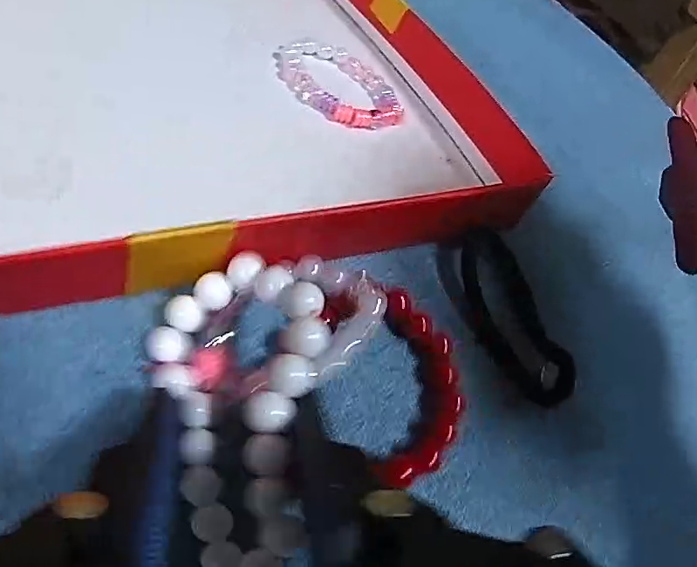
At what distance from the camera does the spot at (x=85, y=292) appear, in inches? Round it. 5 in
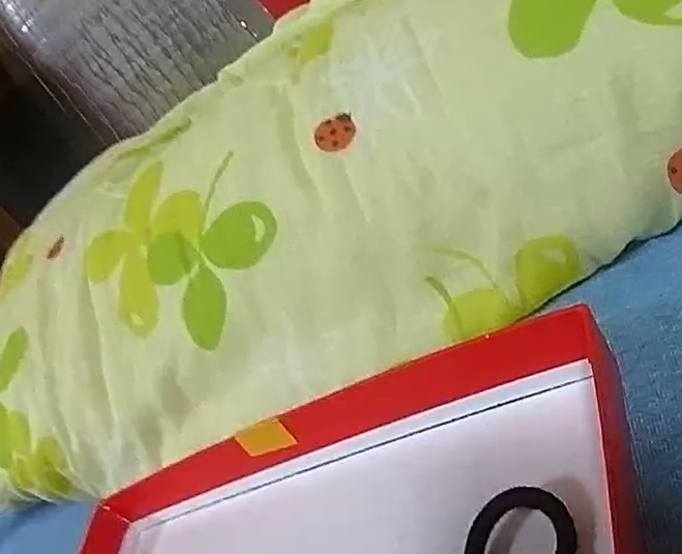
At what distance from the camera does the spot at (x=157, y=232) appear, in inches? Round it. 13 in
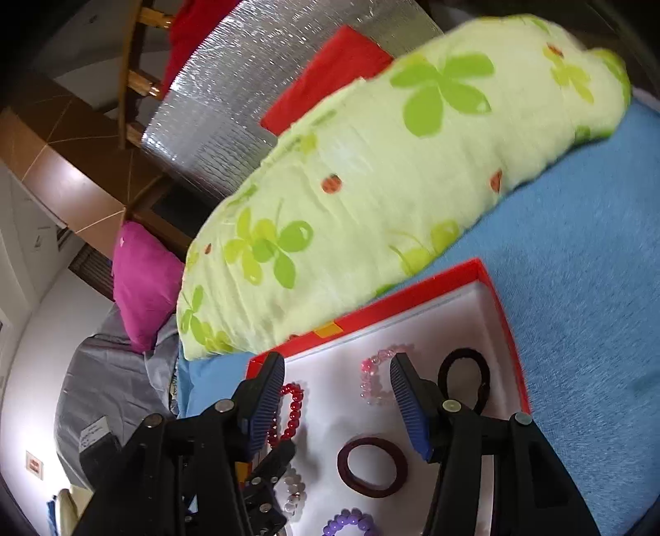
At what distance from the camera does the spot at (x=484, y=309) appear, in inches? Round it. 6 in
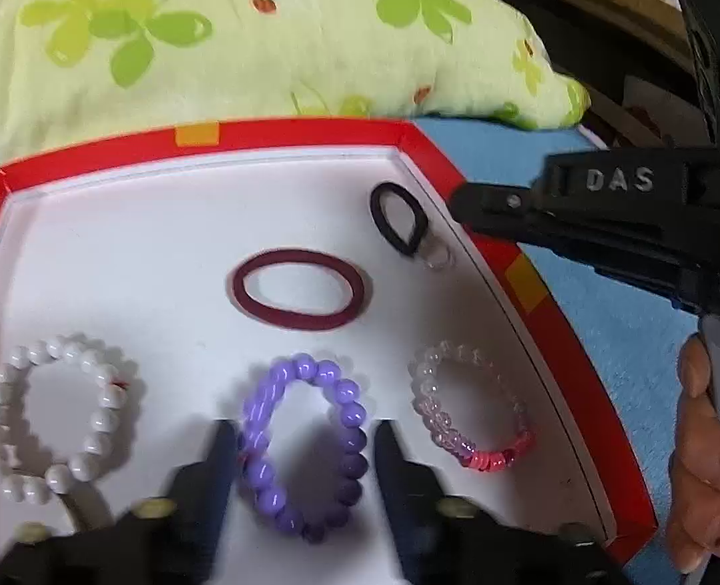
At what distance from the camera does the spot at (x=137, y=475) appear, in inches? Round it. 4 in
